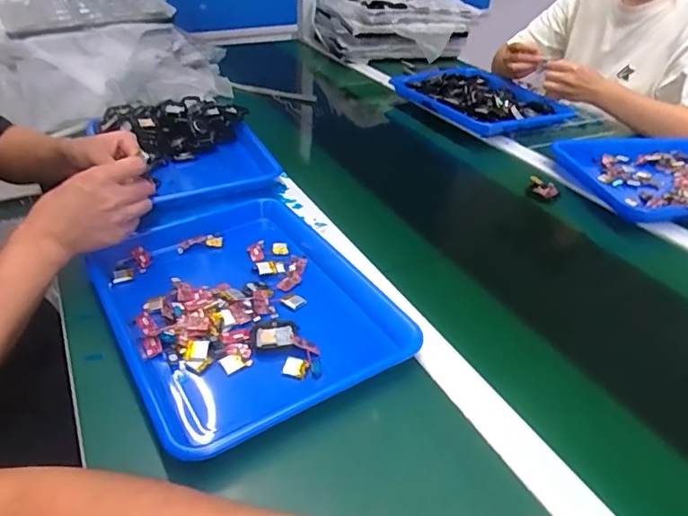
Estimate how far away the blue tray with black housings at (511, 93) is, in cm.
104.5
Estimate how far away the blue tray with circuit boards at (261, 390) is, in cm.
54.8
